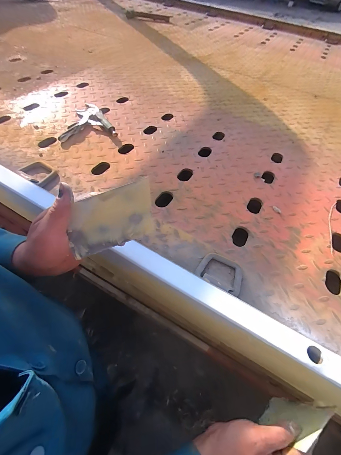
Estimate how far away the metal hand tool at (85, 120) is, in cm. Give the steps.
Opposite edges: (57, 139), (116, 131)
Physical size parallel to the image plane ≈ 19.2 cm
Size in pixels = sqrt((116 - 57)^2 + (139 - 131)^2) = 60 px
Focal length ≈ 210 px
Depth = focal length * physical size / size in pixels = 210 * 19.2 / 60 = 67.2 cm
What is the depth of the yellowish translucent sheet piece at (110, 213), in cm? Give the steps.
Opposite edges: (67, 233), (152, 204)
Physical size parallel to the image plane ≈ 12.2 cm
Size in pixels = sqrt((152 - 67)^2 + (233 - 204)^2) = 90 px
Depth = focal length * physical size / size in pixels = 210 * 12.2 / 90 = 28.5 cm
